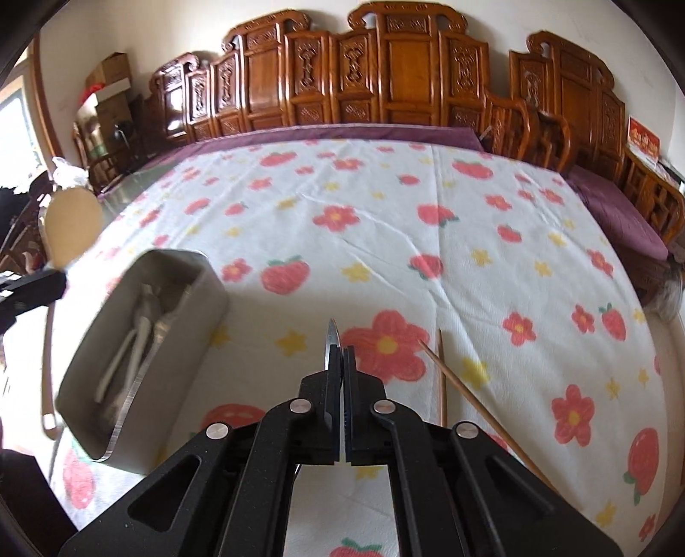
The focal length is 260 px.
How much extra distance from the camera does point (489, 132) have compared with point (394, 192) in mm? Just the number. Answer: 430
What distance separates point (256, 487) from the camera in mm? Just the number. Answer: 43
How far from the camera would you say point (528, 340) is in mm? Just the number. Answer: 186
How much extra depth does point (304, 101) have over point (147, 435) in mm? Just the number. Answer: 912
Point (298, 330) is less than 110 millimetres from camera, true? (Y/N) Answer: N.
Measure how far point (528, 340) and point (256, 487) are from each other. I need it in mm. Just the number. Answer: 233
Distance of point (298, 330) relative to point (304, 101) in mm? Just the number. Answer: 1217
